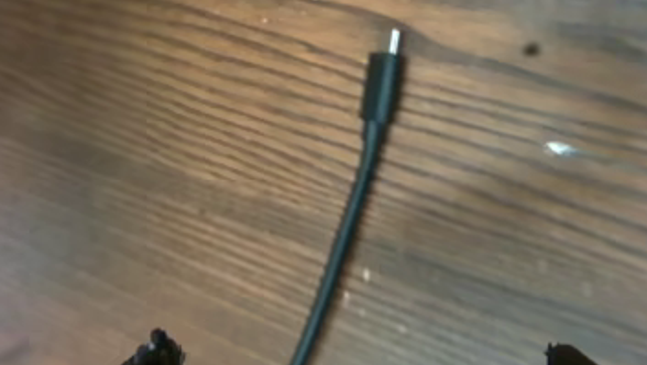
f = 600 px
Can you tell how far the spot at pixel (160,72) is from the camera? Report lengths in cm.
21.4 centimetres
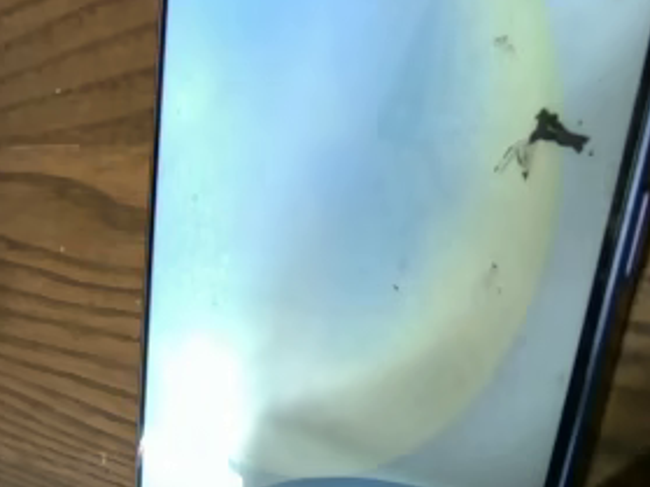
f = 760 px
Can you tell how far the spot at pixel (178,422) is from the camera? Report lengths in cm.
12.7 centimetres
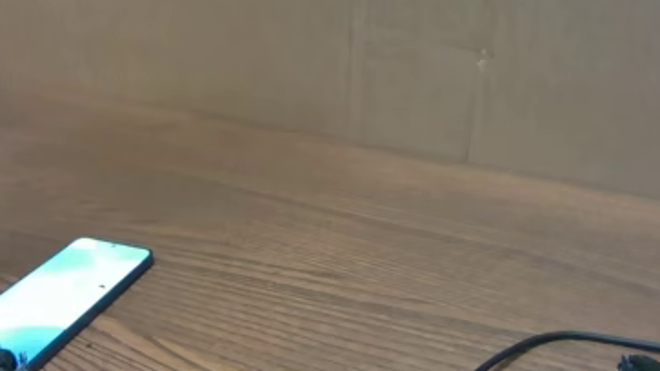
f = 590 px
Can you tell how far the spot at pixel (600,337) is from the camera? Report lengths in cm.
39.1 centimetres
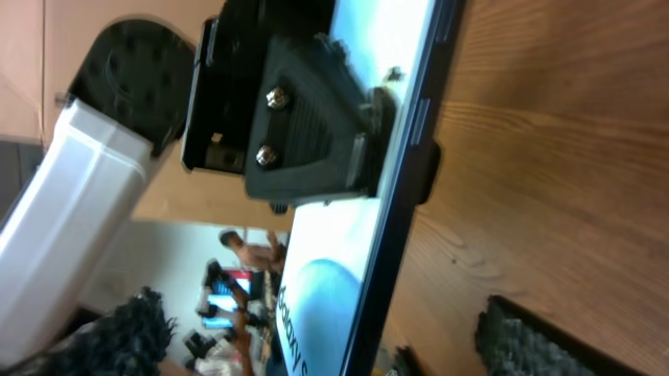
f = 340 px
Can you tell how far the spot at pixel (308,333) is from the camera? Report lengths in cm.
10.4 centimetres
